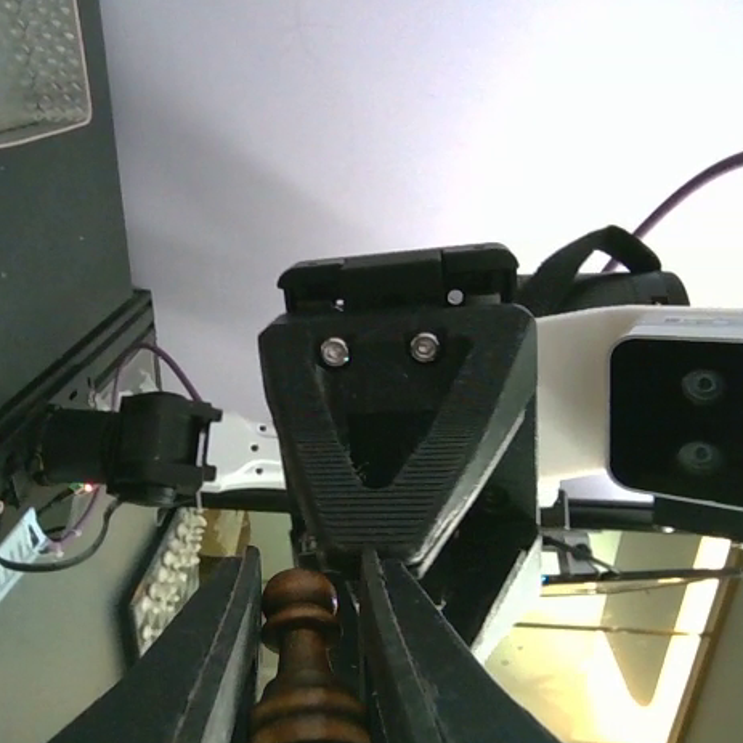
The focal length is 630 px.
### Current distance from fingertips to the small dark pawn (inches)?
0.8

